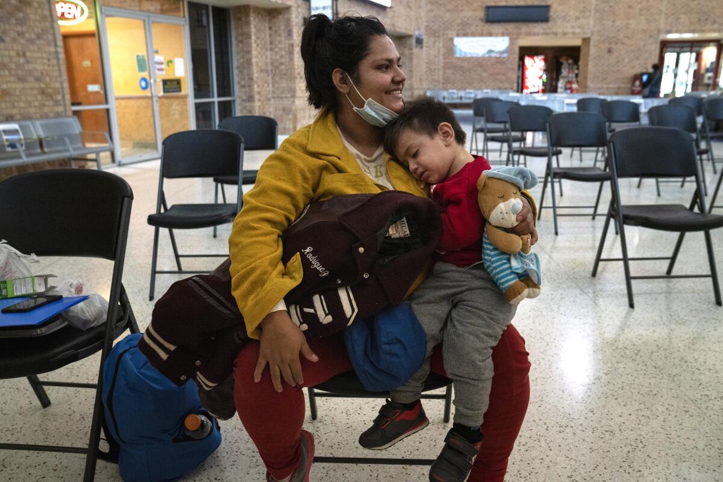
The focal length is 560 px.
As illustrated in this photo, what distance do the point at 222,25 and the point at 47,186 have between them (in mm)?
9560

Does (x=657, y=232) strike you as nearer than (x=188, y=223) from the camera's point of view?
No

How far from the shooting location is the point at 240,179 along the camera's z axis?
3332 mm

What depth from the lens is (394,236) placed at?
50.6 inches

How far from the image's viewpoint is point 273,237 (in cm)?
127

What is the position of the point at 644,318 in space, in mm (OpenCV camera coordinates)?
(1421, 389, 2805)

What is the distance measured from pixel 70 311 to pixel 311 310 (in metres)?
0.79

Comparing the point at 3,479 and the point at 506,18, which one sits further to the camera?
the point at 506,18

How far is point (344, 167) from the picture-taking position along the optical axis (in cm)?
141

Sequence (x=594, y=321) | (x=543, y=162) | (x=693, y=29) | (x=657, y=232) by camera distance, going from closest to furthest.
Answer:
1. (x=594, y=321)
2. (x=657, y=232)
3. (x=543, y=162)
4. (x=693, y=29)

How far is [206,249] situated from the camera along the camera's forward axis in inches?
158

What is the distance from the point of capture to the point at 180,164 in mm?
3316

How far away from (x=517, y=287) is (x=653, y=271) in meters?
2.70

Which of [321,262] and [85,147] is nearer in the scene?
[321,262]

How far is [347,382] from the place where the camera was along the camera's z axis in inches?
51.6

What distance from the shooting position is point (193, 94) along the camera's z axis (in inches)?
385

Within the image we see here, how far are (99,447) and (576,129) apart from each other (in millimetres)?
4276

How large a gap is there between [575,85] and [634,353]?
2269 cm

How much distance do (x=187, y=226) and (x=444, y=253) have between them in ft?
6.24

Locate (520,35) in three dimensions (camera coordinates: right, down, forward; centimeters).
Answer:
(532, -687, 1869)

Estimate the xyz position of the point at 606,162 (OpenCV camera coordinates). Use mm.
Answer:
(2189, -703, 4988)

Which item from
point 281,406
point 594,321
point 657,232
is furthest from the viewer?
point 657,232

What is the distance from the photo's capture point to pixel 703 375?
2232mm
